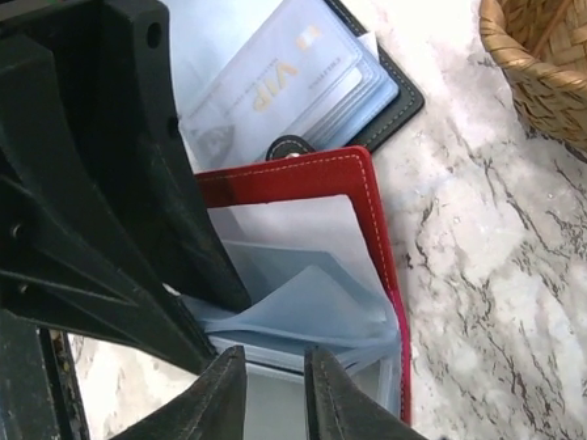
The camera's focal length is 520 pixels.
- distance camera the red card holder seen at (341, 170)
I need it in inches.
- 7.7 inches
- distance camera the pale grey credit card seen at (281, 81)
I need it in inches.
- 9.3 inches
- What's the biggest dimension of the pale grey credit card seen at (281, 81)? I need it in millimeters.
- 95 millimeters
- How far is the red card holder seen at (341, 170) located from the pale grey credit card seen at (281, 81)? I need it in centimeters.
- 7.1 centimeters
